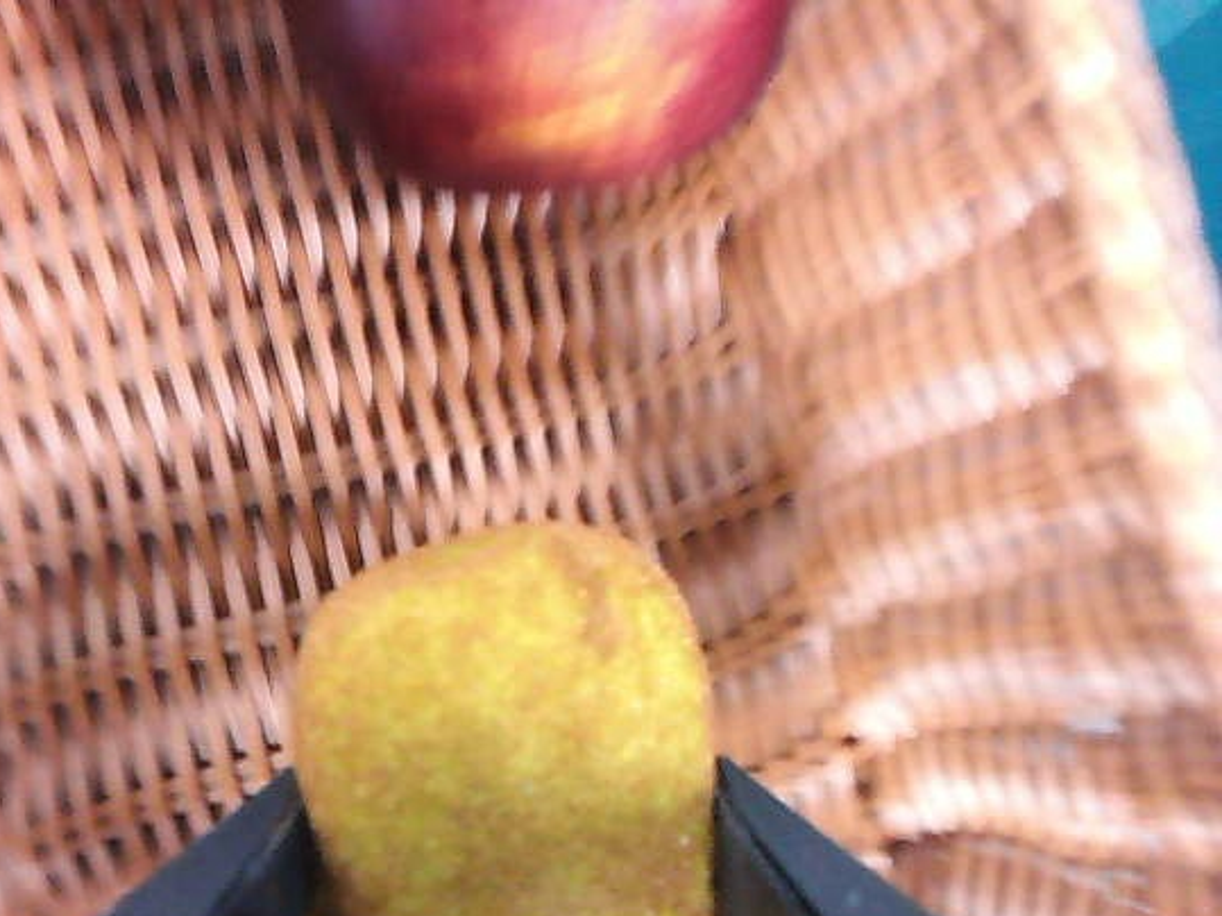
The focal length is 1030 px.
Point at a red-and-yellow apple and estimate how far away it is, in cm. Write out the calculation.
Position in the image: (542, 80)
Opposite edges: (327, 95), (756, 95)
Span in the image = 756 - 327 = 429 px
Actual span ≈ 5.4 cm
Depth = focal length × actual span / span in the image = 1030 × 5.4 / 429 = 13.0 cm
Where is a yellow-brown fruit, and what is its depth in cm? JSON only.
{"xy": [511, 794], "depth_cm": 10.5}
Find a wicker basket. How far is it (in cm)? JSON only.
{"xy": [66, 522], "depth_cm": 16.1}
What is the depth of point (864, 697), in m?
0.162
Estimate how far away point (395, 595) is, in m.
0.115
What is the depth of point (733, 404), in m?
0.168
